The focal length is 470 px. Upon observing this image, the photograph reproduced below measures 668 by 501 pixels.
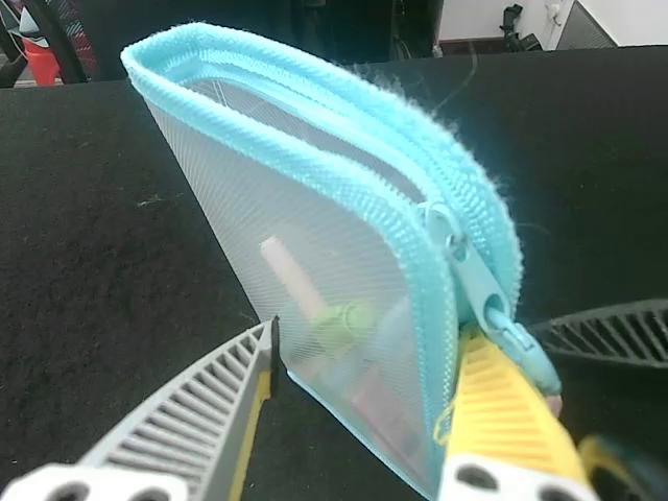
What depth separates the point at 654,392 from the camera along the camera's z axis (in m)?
0.276

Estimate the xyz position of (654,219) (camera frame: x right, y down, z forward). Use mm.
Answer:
(250, -19, 359)

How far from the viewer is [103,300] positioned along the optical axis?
0.354 m

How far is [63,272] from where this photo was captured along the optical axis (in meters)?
0.374

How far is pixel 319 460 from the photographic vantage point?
0.270 m

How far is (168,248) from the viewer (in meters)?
0.379

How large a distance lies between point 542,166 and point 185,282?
308 millimetres

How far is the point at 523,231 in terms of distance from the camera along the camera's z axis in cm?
36.2

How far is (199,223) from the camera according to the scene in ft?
1.290

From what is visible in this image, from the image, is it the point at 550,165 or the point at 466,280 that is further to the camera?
the point at 550,165

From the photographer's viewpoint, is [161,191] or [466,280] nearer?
[466,280]

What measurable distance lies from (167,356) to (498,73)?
419 millimetres

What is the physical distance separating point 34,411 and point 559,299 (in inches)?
13.83

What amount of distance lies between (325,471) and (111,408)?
14.0cm

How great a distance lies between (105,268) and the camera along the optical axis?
14.65 inches

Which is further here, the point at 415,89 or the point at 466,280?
the point at 415,89

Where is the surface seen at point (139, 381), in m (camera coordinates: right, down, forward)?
(-0.119, 0.089, 0.310)
